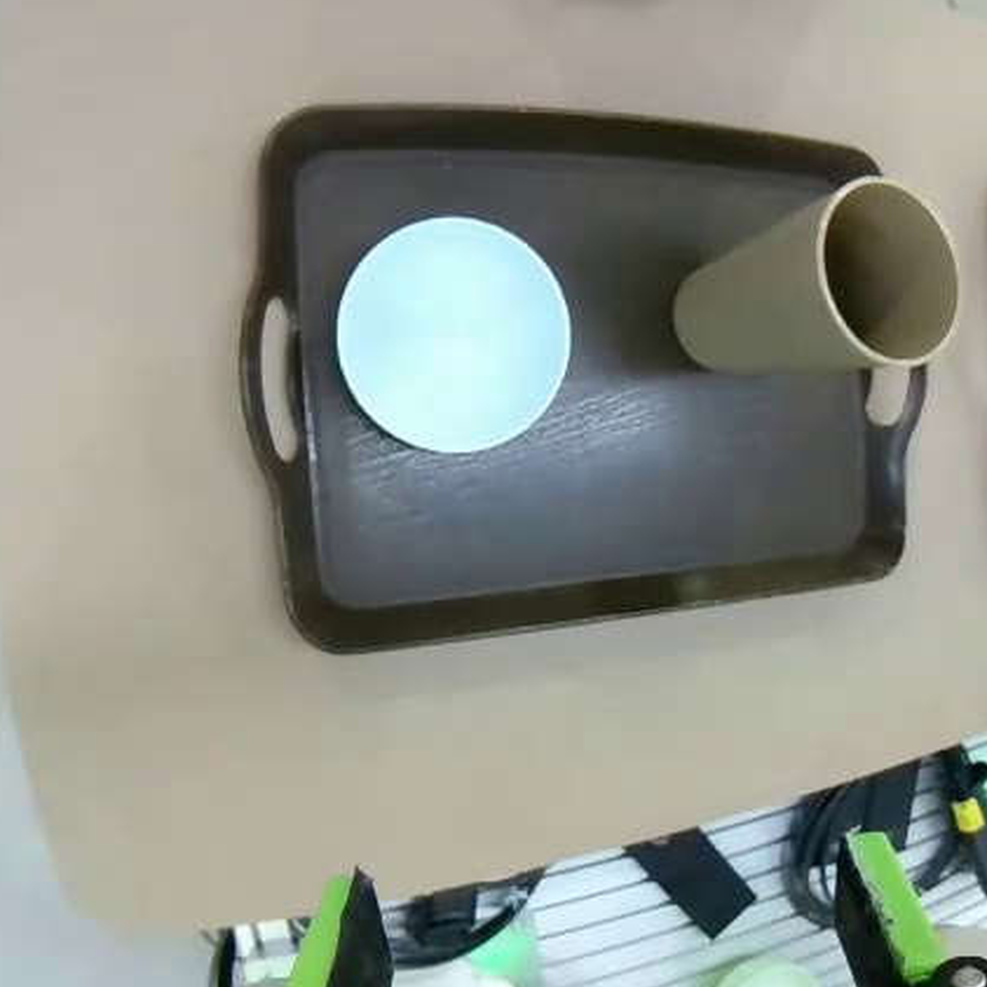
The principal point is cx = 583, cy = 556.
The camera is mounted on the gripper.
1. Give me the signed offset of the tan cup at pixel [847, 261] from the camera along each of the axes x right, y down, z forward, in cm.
(14.3, -16.0, 42.2)
